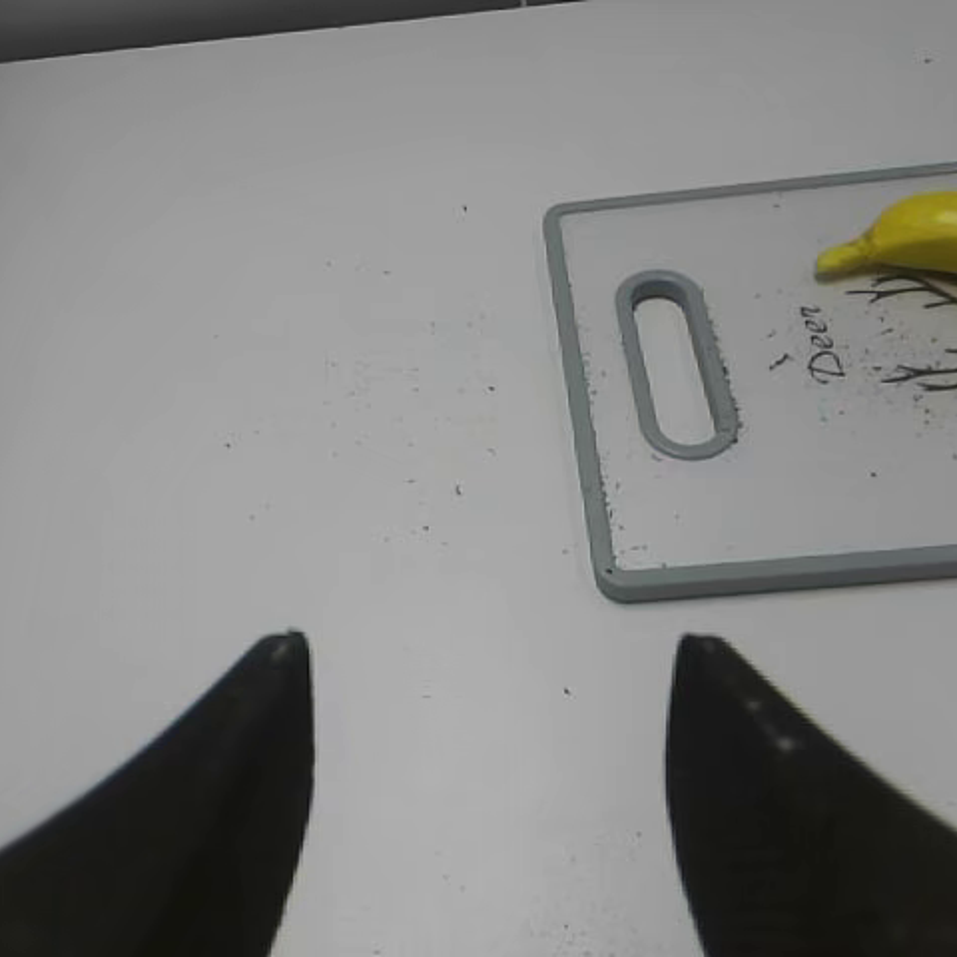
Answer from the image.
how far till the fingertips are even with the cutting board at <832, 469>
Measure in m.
0.261 m
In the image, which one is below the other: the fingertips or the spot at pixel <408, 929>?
The spot at pixel <408, 929>
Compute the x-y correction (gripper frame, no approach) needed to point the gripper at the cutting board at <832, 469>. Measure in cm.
Right: 13.8 cm, down: 7.1 cm
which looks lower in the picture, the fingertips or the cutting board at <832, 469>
The fingertips
